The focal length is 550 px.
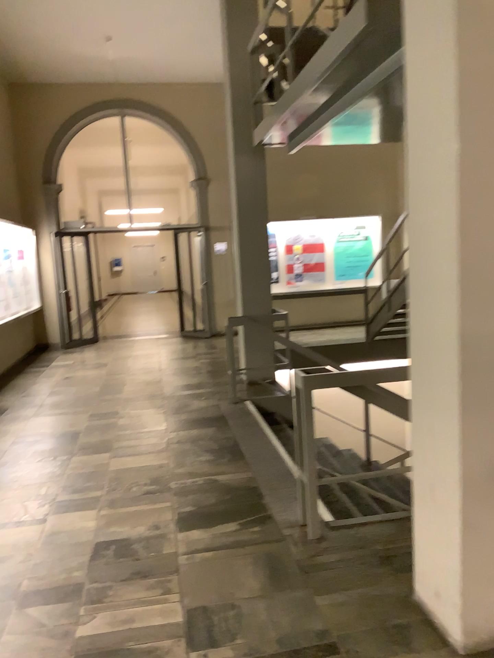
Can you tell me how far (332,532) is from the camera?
298 centimetres

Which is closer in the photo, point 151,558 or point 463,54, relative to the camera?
point 463,54

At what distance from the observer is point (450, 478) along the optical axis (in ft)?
6.85

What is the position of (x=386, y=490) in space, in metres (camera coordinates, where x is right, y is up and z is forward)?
(0.97, -1.17, 3.78)

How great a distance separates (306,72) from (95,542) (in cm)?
328

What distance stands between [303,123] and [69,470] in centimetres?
342

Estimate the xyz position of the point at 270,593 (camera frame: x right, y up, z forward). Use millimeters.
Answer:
(110, -1235, 2482)

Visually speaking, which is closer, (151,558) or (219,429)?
(151,558)

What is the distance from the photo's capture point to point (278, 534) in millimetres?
2996

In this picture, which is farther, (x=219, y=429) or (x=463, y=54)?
(x=219, y=429)

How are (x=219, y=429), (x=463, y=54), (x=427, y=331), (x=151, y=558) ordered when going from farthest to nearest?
(x=219, y=429), (x=151, y=558), (x=427, y=331), (x=463, y=54)

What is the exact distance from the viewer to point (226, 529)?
3078 millimetres

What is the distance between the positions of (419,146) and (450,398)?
0.94m

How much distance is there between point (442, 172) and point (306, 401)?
1413 millimetres

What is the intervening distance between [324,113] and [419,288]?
2621 mm

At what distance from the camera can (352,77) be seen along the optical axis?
346 cm

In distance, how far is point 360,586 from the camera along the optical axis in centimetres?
250

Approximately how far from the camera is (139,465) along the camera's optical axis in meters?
4.10

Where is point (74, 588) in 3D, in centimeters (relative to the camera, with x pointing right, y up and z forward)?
(-81, -127, 259)

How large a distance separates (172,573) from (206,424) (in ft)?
7.62

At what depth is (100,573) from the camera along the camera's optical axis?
2707 mm

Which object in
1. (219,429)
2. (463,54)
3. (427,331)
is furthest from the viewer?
(219,429)

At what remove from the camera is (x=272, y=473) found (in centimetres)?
382
